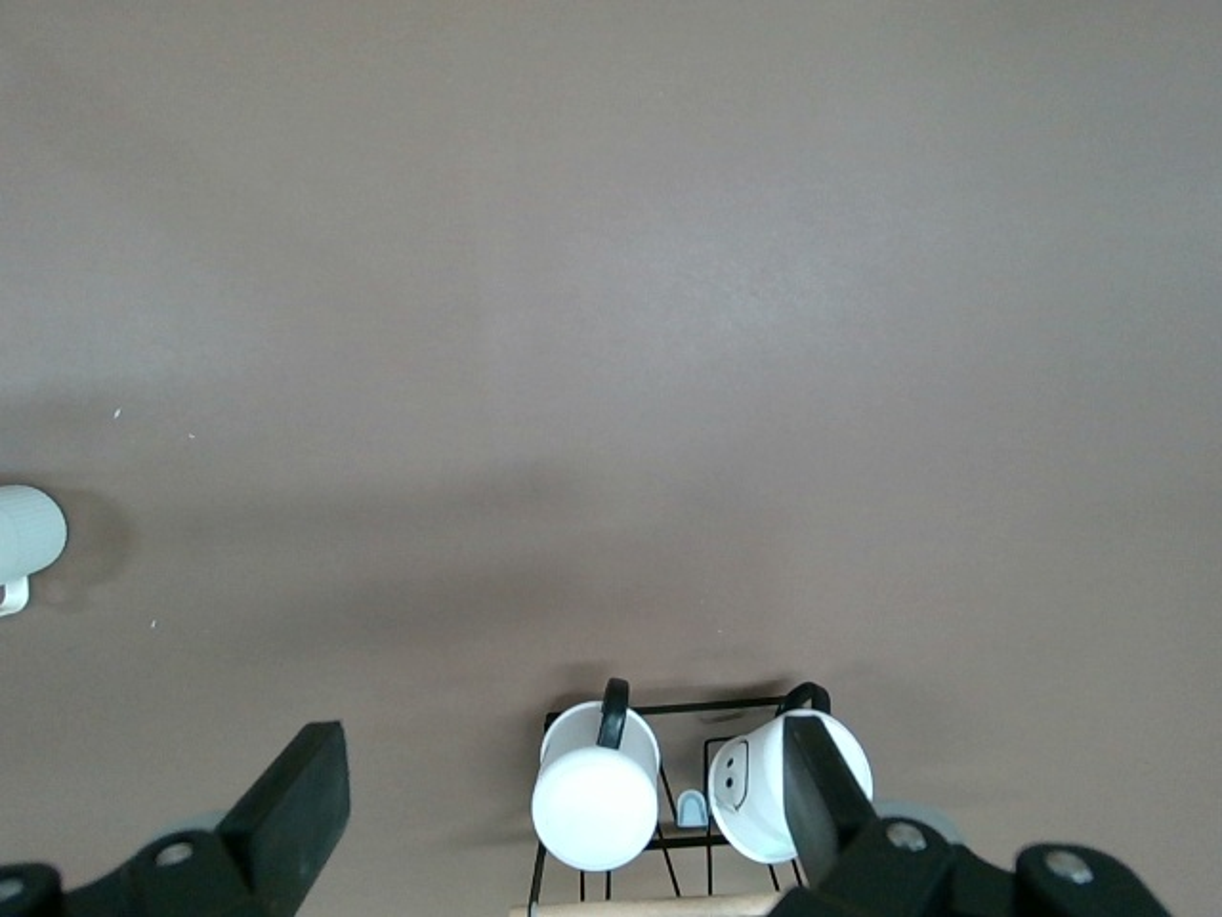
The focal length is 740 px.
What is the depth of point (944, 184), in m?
0.591
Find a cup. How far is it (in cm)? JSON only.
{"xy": [596, 788], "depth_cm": 50.1}
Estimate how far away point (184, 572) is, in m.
0.639
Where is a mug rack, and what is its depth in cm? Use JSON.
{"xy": [707, 845], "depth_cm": 59.7}
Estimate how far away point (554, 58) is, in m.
0.580
